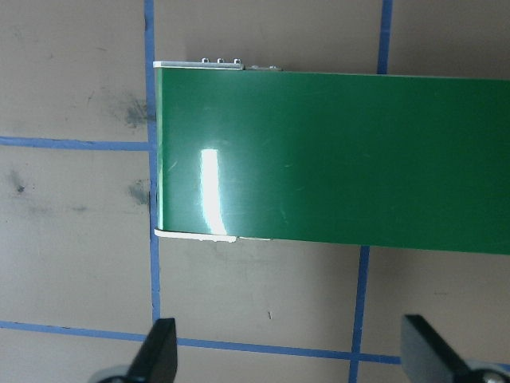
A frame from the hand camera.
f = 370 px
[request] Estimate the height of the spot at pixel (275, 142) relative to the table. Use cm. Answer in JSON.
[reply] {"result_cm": 6.7}
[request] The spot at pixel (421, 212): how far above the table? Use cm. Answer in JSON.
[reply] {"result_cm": 6.8}
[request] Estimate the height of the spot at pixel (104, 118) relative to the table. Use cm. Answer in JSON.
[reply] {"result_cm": 0.0}
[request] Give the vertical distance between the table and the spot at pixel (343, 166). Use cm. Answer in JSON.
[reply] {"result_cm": 6.7}
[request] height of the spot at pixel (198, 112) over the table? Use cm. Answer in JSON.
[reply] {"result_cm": 6.8}
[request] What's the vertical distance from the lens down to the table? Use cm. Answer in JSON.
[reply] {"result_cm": 39.9}
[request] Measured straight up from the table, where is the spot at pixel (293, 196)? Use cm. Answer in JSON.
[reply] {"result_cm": 6.8}
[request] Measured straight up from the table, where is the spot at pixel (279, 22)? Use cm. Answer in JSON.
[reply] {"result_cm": 0.0}
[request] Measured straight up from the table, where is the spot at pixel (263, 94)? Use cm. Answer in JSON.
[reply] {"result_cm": 6.7}
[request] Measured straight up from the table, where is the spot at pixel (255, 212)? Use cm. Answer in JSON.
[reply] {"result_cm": 6.9}
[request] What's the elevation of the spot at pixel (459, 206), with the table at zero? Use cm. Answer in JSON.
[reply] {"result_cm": 6.7}
